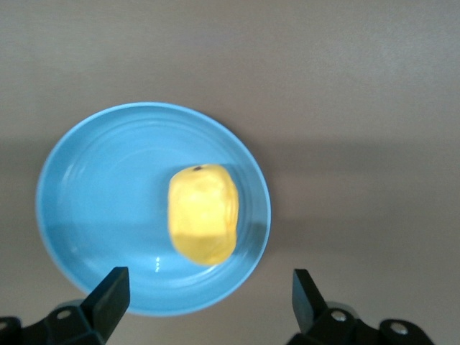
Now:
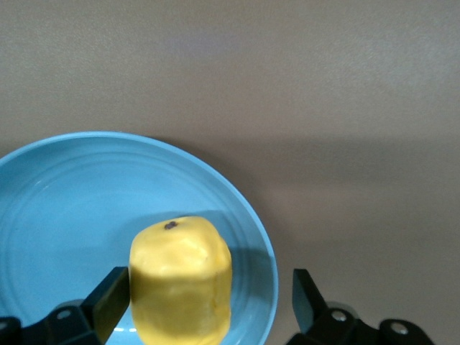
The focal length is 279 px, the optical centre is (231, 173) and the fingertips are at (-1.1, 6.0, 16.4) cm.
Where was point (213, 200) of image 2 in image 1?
[226, 156]
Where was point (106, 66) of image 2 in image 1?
[152, 57]
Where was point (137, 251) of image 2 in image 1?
[175, 184]
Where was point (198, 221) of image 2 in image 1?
[216, 166]
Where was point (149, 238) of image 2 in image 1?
[184, 176]
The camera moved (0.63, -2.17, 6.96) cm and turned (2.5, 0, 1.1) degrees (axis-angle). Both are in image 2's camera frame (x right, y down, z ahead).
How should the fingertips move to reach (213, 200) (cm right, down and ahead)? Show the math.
Match in image 1: (226, 156)
Lens distortion: small
Corrected for the turn = (226, 156) rotated by (-2.5, 0, -1.1) degrees = (226, 168)
Shift in y = 168 − 200 = -32 px
Pixels from centre = 168 − 173 = -5 px
Depth = (focal length × move down − pixels from centre × move ahead) ÷ shift = (279 × (-2.17) − (-5) × 6.96) ÷ (-32) = (-605.43 − (-34.8)) ÷ (-32) = -570.63 ÷ (-32) = 17.8 cm
Right of the camera = (x − centre x) × depth ÷ focal length = (213 − 231) × 17.8 ÷ 279 = -1.1 cm
Down from the camera = (y − centre y) × depth ÷ focal length = (200 − 173) × 17.8 ÷ 279 = 1.7 cm
Offset = (right, down, depth) − fingertips = (-1.1, 1.7, 17.8) − (-1.1, 6.0, 16.4) = (0.0, -4.3, 1.4) cm
Would closing now pinch that exact spot? no
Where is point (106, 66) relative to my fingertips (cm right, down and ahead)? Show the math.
Match in image 1: (152, 57)
Lens distortion: small
Corrected for the turn = (152, 57) rotated by (-2.5, 0, -1.1) degrees = (151, 73)
Shift in x = 151 − 106 = 45 px
Pixels from centre = 151 − 231 = -80 px
Depth = (focal length × move right − pixels from centre × move ahead) ÷ shift = (279 × 0.63 − (-80) × 6.96) ÷ 45 = (175.77 − (-556.8)) ÷ 45 = 732.57 ÷ 45 = 16.3 cm
Right of the camera = (x − centre x) × depth ÷ focal length = (106 − 231) × 16.3 ÷ 279 = -7.3 cm
Down from the camera = (y − centre y) × depth ÷ focal length = (66 − 173) × 16.3 ÷ 279 = -6.3 cm
Offset = (right, down, depth) − fingertips = (-7.3, -6.3, 16.3) − (-1.1, 6.0, 16.4) = (-6.2, -12.3, -0.1) cm
Would closing now pinch that exact spot? no
